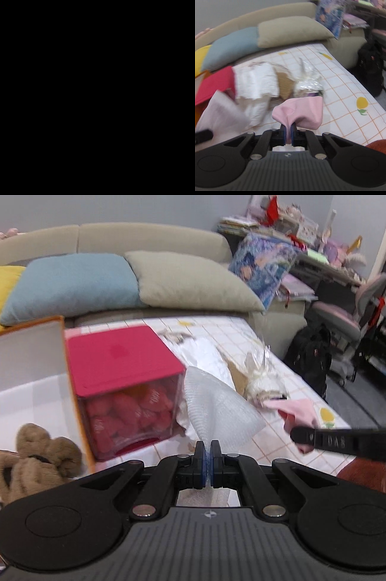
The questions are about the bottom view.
Operator: depth of the surface at (282,374)
Robot: approx. 19.4 inches
Operator: does the brown plush toy at (37,459) sit closer to the lens than the open orange-edged box at (25,373) does
Write 1 for yes and 0 for no.
Robot: 1
Operator: In the actual world, the open orange-edged box at (25,373) is how far from the brown plush toy at (37,459)?
Robot: approx. 8.2 inches
Operator: Tell me the distance from the viewpoint to the surface at (222,300).
Robot: approx. 26.5 inches
Operator: Distance of the surface at (329,289) from the lens?
Robot: approx. 66.4 inches
